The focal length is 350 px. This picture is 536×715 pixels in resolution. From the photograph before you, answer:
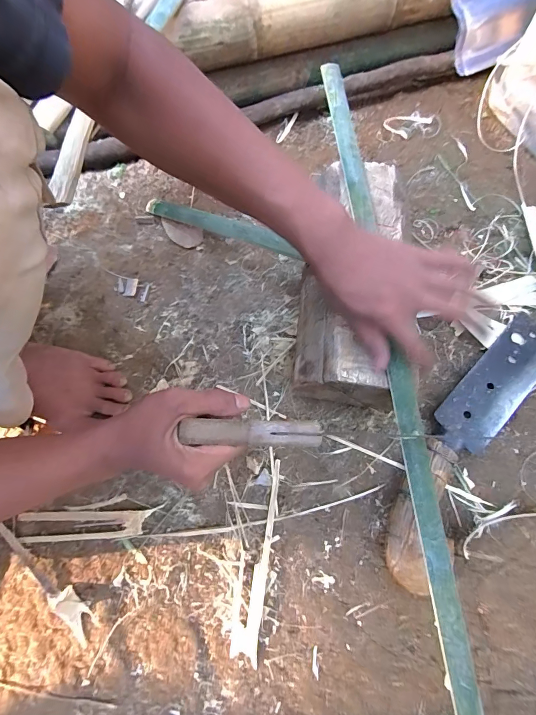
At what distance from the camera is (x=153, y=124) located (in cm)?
26.1

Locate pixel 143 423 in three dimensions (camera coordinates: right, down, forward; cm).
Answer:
(-9.9, 5.3, 28.2)

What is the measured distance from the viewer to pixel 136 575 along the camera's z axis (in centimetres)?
40.9

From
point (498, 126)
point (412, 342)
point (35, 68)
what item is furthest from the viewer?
point (498, 126)

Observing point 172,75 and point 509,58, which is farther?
point 509,58

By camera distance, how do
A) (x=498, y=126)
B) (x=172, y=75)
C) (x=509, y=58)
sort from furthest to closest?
(x=498, y=126), (x=509, y=58), (x=172, y=75)

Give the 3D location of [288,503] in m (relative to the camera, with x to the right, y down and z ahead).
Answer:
(0.025, 0.177, 0.423)

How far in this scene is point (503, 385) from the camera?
44.0 centimetres

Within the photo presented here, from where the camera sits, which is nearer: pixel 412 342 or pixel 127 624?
pixel 412 342

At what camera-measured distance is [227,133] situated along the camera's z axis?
0.266 meters

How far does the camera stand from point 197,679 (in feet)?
1.237

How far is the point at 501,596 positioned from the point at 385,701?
0.536 ft

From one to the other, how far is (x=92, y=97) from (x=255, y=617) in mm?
505

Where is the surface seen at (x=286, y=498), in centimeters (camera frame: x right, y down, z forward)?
(2.3, 17.2, 42.5)

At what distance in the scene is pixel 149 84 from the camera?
0.239 metres

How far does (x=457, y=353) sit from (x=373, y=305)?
23.9 centimetres

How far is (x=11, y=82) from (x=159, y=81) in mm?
106

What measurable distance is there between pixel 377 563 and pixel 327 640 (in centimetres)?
9.6

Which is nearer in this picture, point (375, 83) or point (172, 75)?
point (172, 75)

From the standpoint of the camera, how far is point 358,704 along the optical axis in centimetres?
35.8

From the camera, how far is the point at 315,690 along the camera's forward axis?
1.197ft

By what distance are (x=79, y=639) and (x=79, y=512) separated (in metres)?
0.130

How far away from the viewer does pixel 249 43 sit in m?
0.527
